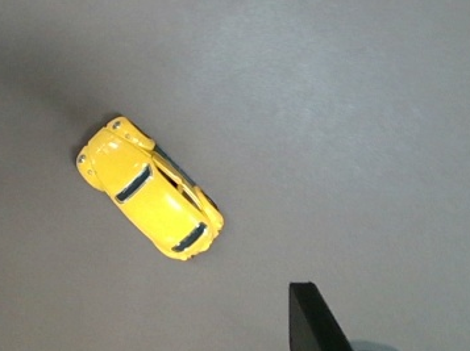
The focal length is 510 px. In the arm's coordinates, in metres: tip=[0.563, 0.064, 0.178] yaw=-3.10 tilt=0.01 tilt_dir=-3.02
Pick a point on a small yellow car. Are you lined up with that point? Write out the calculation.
Small yellow car: at (123, 162)
Going straight down, the gripper lands at: (152, 182)
Offset right in the picture ≈ -0.017 m
Offset up in the picture ≈ 0.011 m
Picture right, in the arm's axes = (cos(yaw), sin(yaw)) = (cos(-3.10), sin(-3.10)) = (-0.999, -0.042)
Picture up, in the arm's axes = (-sin(yaw), cos(yaw)) = (0.042, -0.999)
Move = offset right × picture right + offset up × picture up = -0.017 × (-0.999, -0.042) + 0.011 × (0.042, -0.999) = (0.017, -0.010) m
New position = tip + move = (0.563, 0.064) + (0.017, -0.010) = (0.580, 0.054) m
Distance to move = √(0.017² + (-0.010)²) = 0.01972 m
Lined up (within 0.02 m)? 0.01972 < 0.02, so yes
